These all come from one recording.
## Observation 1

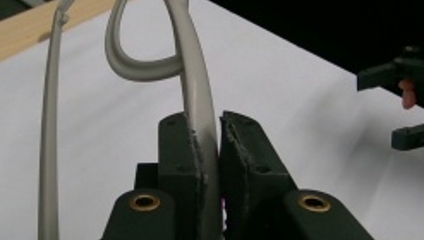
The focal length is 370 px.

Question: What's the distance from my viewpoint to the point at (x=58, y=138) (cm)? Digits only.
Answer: 37.0

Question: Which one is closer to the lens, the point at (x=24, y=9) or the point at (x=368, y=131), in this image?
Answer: point at (x=368, y=131)

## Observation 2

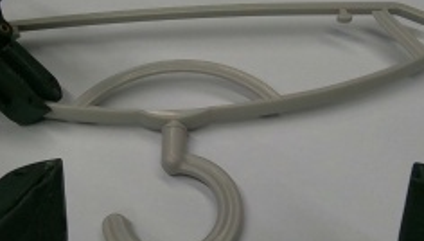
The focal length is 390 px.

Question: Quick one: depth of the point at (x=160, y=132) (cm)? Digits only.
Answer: 22.5

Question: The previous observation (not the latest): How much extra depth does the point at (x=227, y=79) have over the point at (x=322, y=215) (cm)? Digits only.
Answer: 43.5

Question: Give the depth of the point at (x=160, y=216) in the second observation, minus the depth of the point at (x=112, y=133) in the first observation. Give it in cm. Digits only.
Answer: -20.9

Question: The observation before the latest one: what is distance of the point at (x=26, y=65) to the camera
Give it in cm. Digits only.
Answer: 42.8

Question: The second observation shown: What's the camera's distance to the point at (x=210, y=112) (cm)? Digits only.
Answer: 22.6

